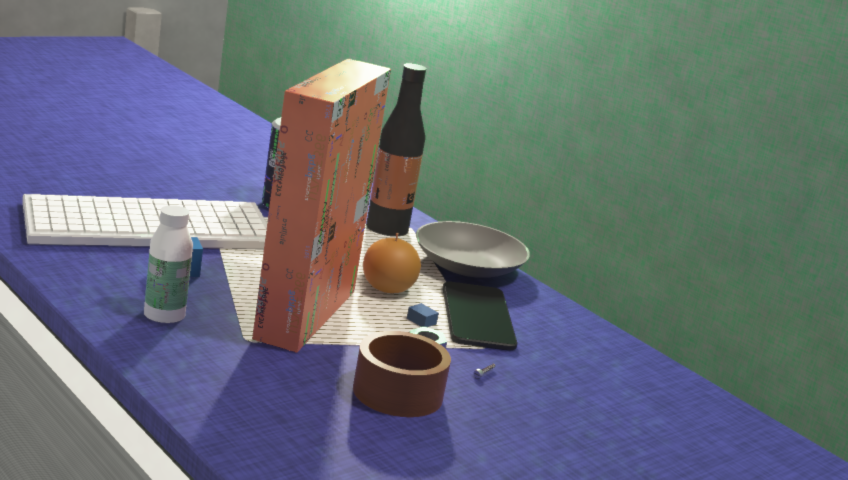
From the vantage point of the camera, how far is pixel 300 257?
1.230 m

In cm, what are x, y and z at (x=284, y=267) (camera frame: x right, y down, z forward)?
(-14.5, 2.9, 123.9)

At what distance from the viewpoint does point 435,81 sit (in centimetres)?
204.8

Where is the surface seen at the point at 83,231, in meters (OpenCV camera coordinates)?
(-0.409, -0.010, 1.431)

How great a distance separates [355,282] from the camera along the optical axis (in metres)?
1.429

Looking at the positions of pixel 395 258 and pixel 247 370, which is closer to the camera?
pixel 247 370

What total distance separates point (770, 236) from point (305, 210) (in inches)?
26.88

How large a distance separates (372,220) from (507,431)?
512mm

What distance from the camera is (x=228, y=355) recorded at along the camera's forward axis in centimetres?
123.8

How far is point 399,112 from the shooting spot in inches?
62.11

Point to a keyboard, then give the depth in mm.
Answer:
[138,221], 1480 mm

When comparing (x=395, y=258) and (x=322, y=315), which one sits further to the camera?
(x=395, y=258)

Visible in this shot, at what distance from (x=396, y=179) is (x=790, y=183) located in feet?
1.688

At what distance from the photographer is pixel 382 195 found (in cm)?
160.9

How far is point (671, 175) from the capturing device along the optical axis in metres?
1.686

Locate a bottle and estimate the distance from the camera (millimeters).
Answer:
[399,159], 1586 millimeters

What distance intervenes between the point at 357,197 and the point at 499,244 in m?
0.334

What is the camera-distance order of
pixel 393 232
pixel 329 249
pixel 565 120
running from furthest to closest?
pixel 565 120, pixel 393 232, pixel 329 249

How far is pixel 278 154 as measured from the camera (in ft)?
3.939
